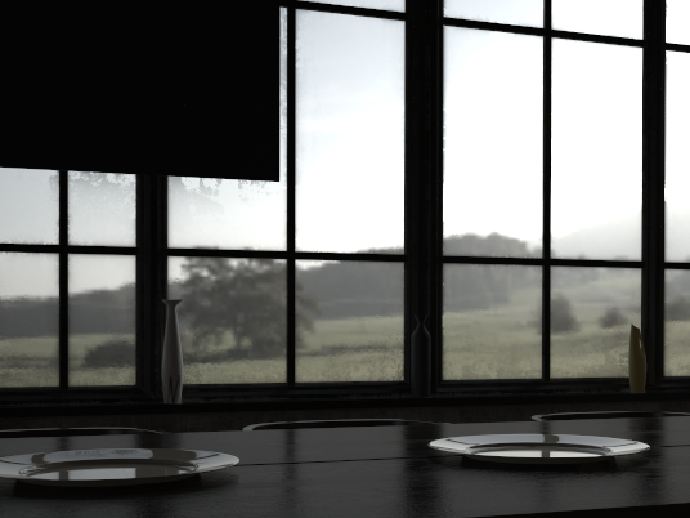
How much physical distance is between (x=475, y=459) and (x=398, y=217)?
2417mm

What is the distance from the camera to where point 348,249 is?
485cm

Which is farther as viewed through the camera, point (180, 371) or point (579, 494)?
point (180, 371)

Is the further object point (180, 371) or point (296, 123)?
point (296, 123)

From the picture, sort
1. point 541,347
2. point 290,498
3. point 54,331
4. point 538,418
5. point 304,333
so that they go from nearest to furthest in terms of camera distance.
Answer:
point 290,498 < point 538,418 < point 54,331 < point 304,333 < point 541,347

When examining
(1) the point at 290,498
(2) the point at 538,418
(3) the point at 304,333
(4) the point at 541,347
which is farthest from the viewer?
(4) the point at 541,347

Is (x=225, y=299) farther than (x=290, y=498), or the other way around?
(x=225, y=299)

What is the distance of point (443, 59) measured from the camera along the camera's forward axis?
5025 mm

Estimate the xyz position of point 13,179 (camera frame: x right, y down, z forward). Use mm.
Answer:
(-1245, -293, 4465)

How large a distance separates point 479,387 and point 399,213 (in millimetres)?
840

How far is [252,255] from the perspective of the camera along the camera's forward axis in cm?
472

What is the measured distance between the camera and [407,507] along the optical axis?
75.6 inches

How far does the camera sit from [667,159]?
5.35m

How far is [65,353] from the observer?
14.7 ft

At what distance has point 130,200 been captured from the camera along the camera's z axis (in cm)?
459

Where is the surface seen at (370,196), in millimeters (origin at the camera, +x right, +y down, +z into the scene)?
(109, -264, 4890)

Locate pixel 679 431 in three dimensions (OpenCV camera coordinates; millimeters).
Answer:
(980, 503, 3262)

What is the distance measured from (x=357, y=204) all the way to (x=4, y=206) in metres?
1.40

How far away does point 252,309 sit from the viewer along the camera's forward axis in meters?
4.71

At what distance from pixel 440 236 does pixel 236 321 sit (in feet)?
3.17

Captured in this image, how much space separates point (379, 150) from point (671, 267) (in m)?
1.54

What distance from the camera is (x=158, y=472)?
2394mm

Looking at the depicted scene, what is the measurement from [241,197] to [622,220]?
70.7 inches
